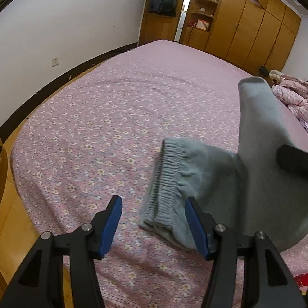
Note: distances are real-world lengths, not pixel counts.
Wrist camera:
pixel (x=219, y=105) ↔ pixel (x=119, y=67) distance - 404 mm
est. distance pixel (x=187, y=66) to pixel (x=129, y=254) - 797 mm
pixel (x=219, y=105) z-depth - 441 mm
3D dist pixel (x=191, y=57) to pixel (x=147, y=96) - 777 mm
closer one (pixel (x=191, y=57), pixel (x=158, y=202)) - Pixel (x=158, y=202)
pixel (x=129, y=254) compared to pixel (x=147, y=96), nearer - Pixel (x=129, y=254)
